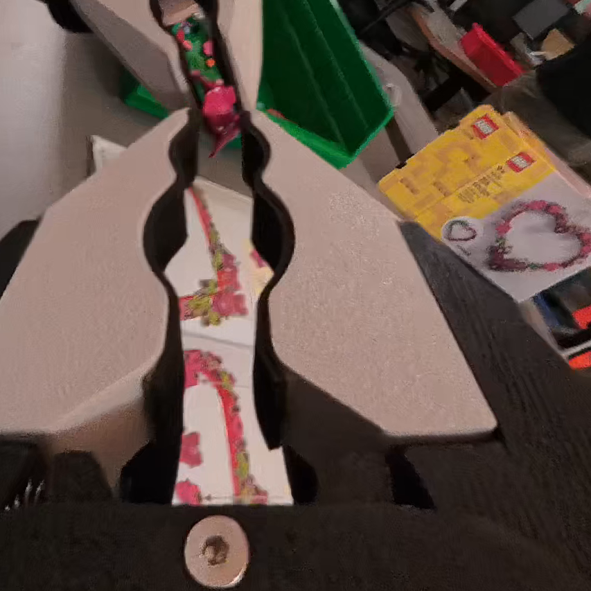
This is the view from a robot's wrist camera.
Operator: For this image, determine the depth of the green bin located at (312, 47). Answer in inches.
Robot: Somewhere near 20.5in.
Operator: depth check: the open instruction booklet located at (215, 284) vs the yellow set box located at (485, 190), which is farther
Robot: The more distant is the yellow set box.
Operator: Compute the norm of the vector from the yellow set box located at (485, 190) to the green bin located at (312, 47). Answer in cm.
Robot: The distance is about 23.3cm.
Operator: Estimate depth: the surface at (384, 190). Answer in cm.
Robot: Somewhere near 61.2cm.
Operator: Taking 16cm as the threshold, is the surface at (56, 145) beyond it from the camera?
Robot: Yes
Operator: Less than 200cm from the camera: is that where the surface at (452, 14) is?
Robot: No
